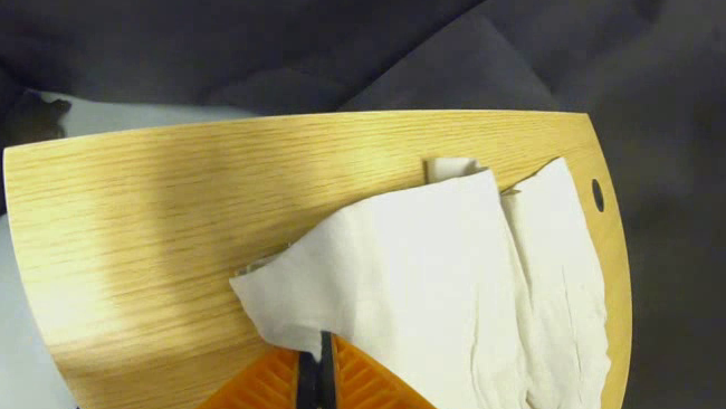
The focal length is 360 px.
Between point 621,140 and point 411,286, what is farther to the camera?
point 621,140

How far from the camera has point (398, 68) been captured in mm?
662

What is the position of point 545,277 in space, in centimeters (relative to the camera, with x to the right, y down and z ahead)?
(17.4, 7.9, 30.2)

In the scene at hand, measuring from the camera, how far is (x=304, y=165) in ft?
0.571

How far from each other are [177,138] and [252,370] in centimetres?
11.1

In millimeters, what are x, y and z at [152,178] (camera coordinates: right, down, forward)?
(-85, -12, 127)

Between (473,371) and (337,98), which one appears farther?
(337,98)

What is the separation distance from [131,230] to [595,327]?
513mm

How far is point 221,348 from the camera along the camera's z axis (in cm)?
13.0

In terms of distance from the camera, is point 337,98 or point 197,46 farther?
point 337,98

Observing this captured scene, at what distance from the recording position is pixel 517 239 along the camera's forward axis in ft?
0.893

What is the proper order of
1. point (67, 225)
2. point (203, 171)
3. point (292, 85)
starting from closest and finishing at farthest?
point (67, 225), point (203, 171), point (292, 85)

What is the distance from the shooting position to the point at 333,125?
192 millimetres

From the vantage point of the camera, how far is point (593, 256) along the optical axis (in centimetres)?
39.9

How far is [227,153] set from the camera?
0.150 metres

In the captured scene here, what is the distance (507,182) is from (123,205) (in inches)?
11.39

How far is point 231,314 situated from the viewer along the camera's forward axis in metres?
0.136

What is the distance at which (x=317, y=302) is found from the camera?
0.482 ft

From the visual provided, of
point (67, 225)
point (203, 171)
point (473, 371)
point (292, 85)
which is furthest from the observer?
point (292, 85)

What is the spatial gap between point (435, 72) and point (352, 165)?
537mm

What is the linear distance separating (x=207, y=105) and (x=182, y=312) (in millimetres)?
785

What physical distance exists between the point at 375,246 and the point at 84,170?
13.5cm

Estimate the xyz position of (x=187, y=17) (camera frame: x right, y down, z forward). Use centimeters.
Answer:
(-27.4, -34.4, 45.0)
